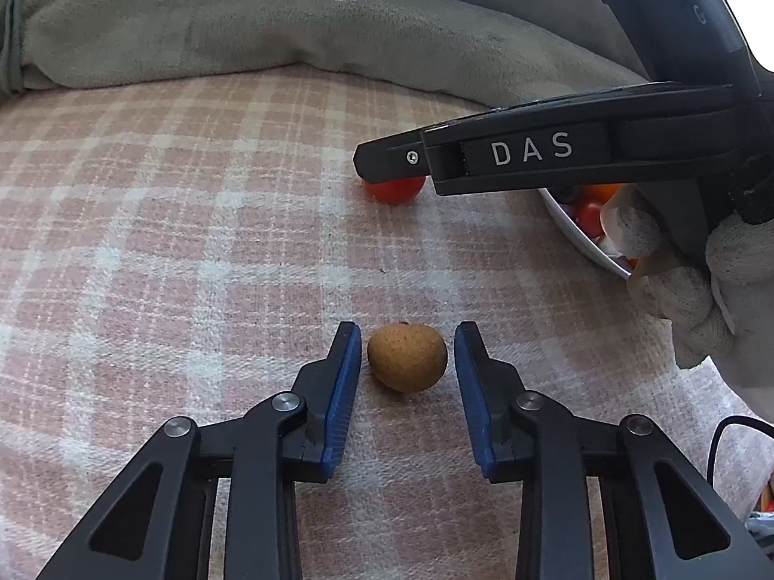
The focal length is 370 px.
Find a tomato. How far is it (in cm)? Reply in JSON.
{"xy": [395, 192], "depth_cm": 17.4}
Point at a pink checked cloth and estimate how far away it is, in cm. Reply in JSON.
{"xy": [147, 229], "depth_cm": 12.9}
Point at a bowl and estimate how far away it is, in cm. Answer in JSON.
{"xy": [580, 235], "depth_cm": 16.4}
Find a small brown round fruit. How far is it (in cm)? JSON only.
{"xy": [407, 358], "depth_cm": 11.2}
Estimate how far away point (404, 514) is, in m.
0.094
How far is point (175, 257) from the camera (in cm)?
12.7
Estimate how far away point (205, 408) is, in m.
0.097
